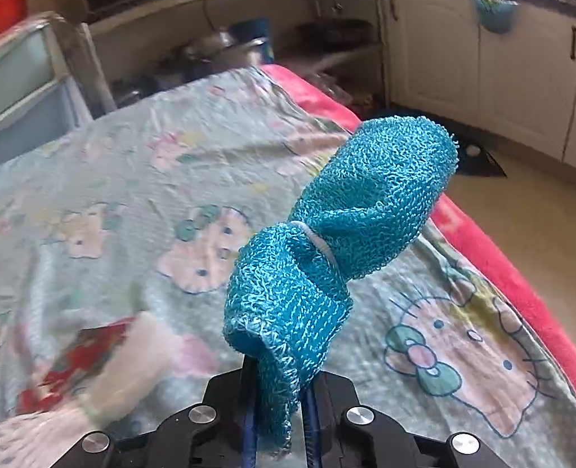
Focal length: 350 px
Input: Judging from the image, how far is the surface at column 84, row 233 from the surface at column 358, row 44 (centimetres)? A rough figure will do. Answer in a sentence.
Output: The surface at column 358, row 44 lies at a distance from the surface at column 84, row 233 of about 134 centimetres.
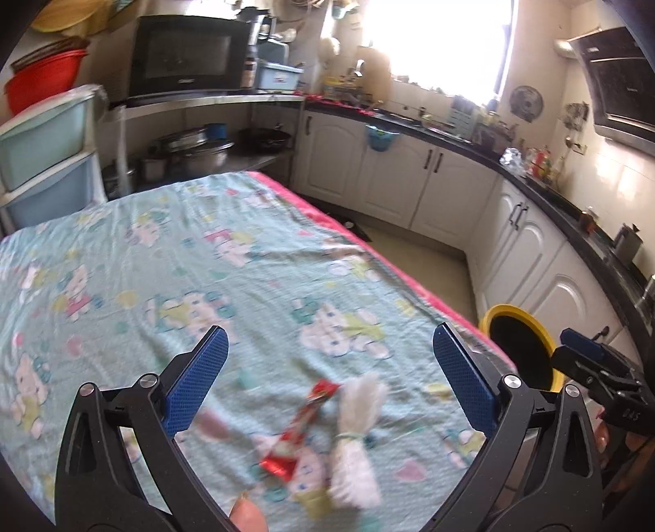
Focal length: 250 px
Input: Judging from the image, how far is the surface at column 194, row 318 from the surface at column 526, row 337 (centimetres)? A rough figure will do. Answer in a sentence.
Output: The surface at column 526, row 337 lies at a distance from the surface at column 194, row 318 of about 71 centimetres.
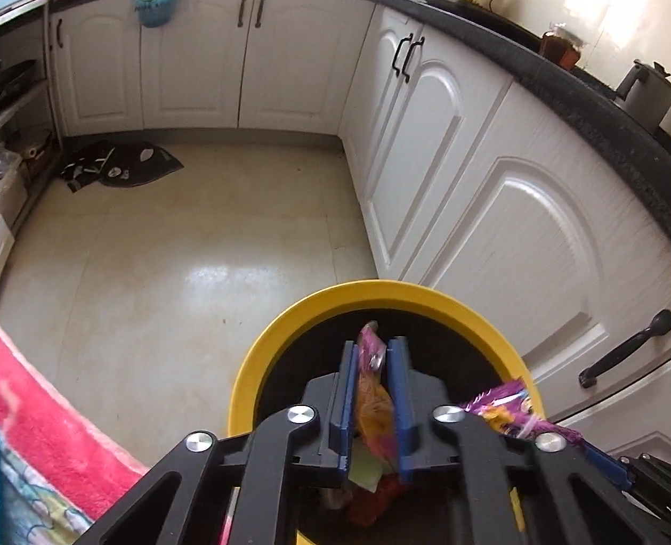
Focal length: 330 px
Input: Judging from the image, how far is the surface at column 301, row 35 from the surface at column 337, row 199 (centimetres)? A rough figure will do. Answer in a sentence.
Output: The surface at column 337, row 199 lies at a distance from the surface at column 301, row 35 of about 62 centimetres.
